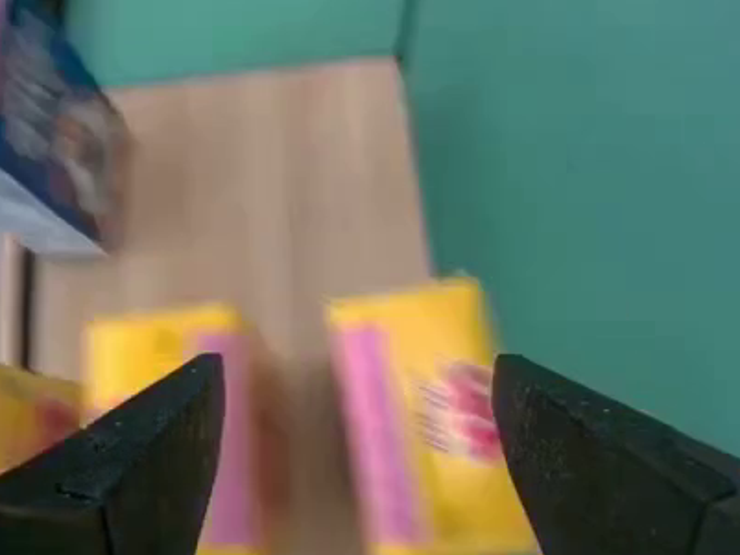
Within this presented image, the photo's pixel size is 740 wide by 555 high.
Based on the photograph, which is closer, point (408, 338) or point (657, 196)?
point (408, 338)

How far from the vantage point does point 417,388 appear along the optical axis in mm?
154

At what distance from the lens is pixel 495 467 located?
150 mm

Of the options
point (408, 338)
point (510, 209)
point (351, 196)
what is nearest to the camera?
point (408, 338)

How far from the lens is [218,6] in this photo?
38.0 centimetres

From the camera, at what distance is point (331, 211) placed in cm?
29.9

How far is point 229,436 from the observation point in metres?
0.15

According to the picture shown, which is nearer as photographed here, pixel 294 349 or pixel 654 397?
pixel 294 349

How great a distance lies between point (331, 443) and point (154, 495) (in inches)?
8.10

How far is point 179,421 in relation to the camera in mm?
78

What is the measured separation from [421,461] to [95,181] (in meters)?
0.20

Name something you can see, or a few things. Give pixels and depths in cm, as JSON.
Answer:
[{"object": "yellow boxes", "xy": [421, 421], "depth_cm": 15.1}]

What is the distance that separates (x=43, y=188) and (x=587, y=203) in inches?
11.17

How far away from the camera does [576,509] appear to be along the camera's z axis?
82 mm

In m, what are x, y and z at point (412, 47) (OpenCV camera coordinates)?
(0.026, -0.145, 0.378)

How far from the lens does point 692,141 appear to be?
1.204 feet

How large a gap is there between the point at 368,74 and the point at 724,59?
0.22 metres

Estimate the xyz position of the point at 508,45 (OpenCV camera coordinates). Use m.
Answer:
(0.085, -0.144, 0.380)
